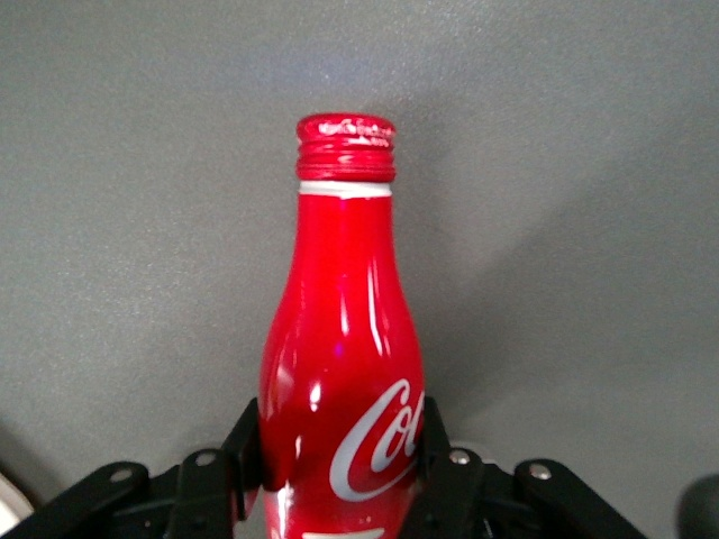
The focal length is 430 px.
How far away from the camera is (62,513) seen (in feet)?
0.285

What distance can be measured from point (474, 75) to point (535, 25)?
0.025 metres

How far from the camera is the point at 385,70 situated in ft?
0.468

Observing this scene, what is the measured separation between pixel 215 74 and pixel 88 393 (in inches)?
5.06

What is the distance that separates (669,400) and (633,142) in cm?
9.7

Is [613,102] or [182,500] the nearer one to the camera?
[182,500]

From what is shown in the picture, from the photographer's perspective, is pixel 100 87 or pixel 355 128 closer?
pixel 355 128

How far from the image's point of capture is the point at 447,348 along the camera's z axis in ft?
0.522

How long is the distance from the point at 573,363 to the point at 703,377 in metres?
0.049

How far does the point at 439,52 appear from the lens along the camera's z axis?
141 mm

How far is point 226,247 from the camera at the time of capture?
0.506ft

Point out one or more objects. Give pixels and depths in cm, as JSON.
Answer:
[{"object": "coke bottle", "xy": [343, 371], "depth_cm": 10.4}]

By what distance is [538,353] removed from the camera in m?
0.159

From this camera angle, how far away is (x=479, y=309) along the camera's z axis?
15.6 cm

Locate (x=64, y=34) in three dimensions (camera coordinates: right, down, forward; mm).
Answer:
(-100, -79, 143)

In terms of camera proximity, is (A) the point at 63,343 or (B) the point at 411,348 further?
(A) the point at 63,343

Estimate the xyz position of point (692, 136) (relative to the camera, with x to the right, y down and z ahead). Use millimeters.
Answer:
(110, -45, 144)

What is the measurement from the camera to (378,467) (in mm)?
108
